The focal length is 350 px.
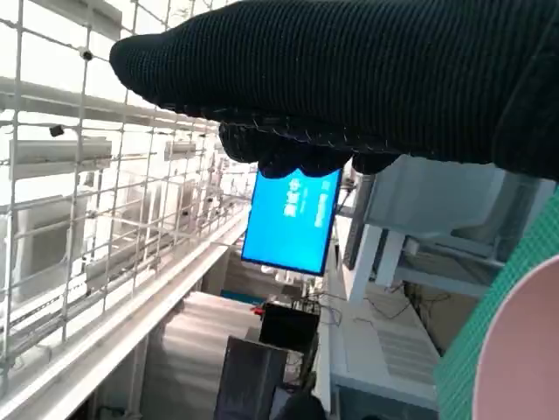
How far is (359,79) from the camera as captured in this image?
62mm

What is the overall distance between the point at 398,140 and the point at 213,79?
38 mm

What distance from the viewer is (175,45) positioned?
0.07 m

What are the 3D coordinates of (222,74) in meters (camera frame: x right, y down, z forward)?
(-0.011, -0.026, 0.069)

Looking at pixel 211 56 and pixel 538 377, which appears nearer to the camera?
pixel 211 56

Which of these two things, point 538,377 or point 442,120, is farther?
point 538,377

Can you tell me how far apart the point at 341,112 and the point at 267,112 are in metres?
0.01

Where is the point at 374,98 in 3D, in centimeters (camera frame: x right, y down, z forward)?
(1.7, -1.9, 6.2)

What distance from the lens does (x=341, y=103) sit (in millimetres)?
64

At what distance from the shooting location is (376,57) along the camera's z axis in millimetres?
60

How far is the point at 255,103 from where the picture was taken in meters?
0.07

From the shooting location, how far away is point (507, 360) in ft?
0.63

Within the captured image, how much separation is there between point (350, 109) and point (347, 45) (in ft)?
0.04

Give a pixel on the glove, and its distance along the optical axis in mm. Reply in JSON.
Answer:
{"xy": [350, 79], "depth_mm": 62}

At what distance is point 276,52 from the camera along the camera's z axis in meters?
0.06

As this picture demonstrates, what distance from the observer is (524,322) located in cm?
18.8

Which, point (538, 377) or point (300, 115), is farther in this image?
point (538, 377)
